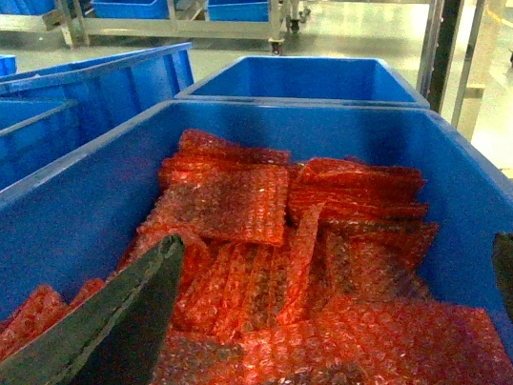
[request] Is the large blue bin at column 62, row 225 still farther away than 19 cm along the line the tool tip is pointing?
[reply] no
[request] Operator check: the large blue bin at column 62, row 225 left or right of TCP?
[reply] That's left.
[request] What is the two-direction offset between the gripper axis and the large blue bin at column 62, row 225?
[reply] It's 18.8 cm left and 11.2 cm down.
